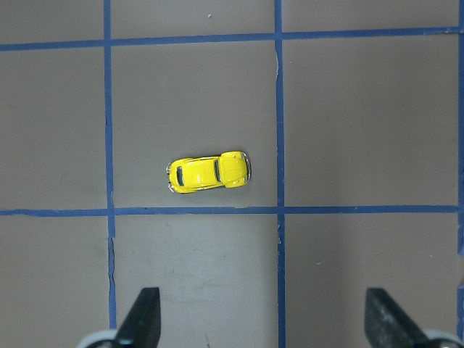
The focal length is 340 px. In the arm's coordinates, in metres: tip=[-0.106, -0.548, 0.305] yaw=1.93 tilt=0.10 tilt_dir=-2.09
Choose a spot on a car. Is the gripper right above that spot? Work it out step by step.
Car: at (228, 170)
Going straight down, the gripper lands at: (257, 209)
Gap right in the picture ≈ -0.038 m
Gap up in the picture ≈ 0.056 m
Picture right, in the arm's axes = (cos(yaw), sin(yaw)) = (cos(1.93), sin(1.93)) = (-0.352, 0.936)
Picture up, in the arm's axes = (-sin(yaw), cos(yaw)) = (-0.936, -0.352)
Move = gap right × picture right + gap up × picture up = -0.038 × (-0.352, 0.936) + 0.056 × (-0.936, -0.352) = (-0.039, -0.055) m
Goal = tip + move = (-0.106, -0.548) + (-0.039, -0.055) = (-0.145, -0.603) m
Length of the move = √((-0.039)² + (-0.055)²) = 0.067 m
Lined up (within 0.02 m)? 0.067 ≥ 0.02, so no
